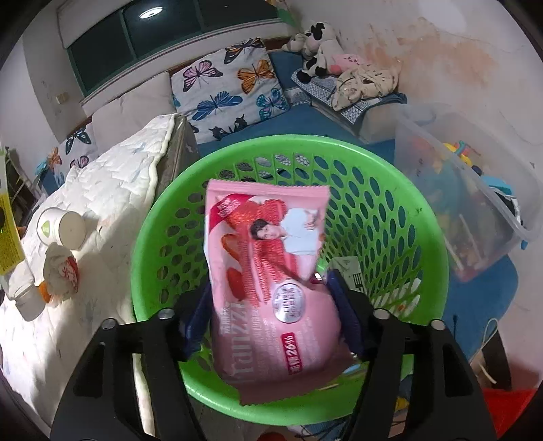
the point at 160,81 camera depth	0.81 metres
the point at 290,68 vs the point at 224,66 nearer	the point at 224,66
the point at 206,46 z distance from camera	1.27 metres
